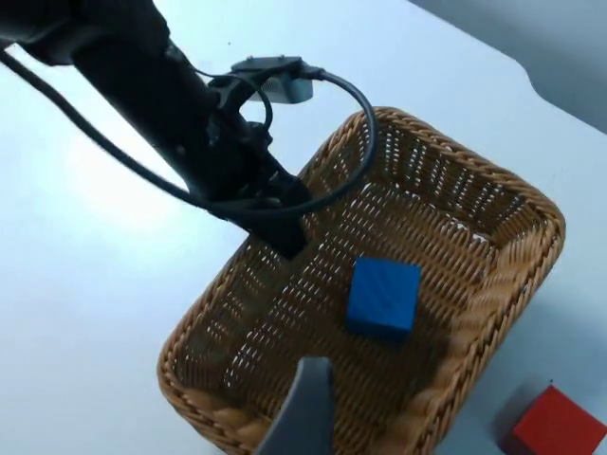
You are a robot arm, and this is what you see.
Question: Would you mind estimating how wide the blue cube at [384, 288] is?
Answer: 2.0 in

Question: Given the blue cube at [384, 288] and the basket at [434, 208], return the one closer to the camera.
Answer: the blue cube

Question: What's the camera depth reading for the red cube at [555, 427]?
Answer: 16.2 in

